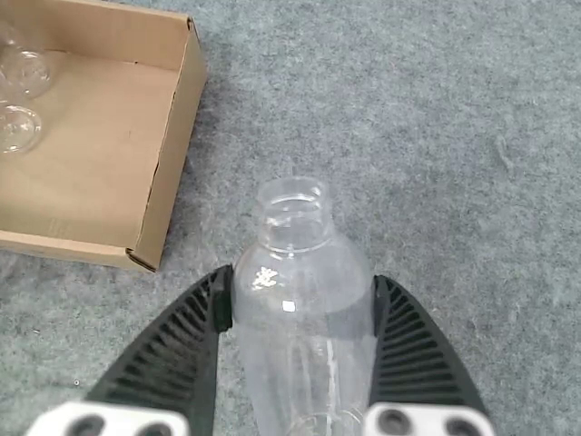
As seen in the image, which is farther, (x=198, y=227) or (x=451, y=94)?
(x=451, y=94)

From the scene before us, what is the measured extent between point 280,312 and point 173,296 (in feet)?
0.480

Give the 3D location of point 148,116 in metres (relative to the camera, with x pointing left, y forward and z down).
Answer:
(0.109, 0.297, -0.074)

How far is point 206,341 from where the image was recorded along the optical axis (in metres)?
0.103

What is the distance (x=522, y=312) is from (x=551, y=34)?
24.0 cm

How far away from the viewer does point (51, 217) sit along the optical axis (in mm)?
271

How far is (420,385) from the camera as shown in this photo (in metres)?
0.087

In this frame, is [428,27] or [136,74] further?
[428,27]

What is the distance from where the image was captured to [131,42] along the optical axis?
276mm

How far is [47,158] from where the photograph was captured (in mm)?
284

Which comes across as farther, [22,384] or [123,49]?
[123,49]

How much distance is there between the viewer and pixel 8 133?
28.8 cm

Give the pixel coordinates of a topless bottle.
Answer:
(295, 219)

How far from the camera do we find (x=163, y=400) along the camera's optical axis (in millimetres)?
83

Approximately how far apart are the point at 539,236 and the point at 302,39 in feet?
0.760

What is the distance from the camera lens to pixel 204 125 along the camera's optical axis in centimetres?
30.0

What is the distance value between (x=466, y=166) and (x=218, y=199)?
181 millimetres

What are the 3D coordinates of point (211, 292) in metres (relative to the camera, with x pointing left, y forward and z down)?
(0.026, 0.120, 0.022)
